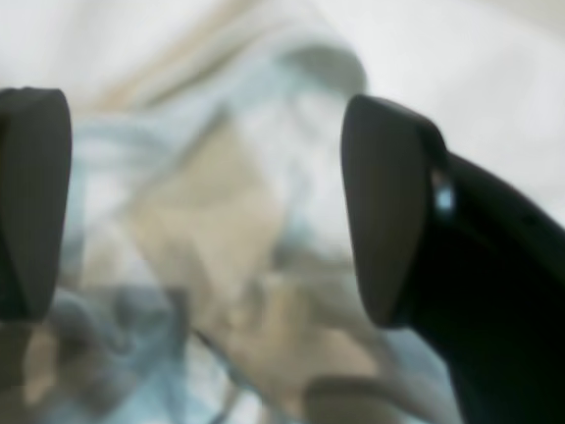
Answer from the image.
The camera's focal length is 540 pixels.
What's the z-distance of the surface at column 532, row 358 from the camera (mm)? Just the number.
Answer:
69
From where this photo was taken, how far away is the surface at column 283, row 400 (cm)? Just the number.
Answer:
17
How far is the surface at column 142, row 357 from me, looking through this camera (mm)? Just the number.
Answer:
174
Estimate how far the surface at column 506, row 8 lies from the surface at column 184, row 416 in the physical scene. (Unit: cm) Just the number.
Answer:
18
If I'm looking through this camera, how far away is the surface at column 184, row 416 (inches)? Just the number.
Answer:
7
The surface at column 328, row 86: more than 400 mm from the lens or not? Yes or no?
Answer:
no
